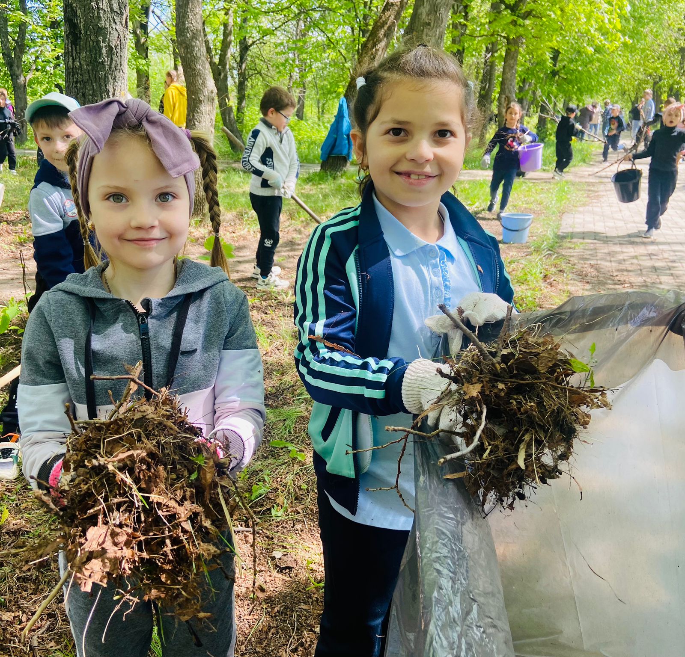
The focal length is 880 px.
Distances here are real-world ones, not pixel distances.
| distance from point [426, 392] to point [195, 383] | 0.361 m |
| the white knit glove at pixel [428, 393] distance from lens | 1.067 m |
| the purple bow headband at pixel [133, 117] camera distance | 1.188 m |
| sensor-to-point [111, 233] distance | 1.184 m |
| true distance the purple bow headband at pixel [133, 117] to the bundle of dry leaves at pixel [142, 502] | 0.524 m |
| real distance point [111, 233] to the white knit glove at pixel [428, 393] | 0.478 m |
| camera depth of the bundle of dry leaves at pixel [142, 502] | 0.986 m |
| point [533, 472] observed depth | 1.012 m |
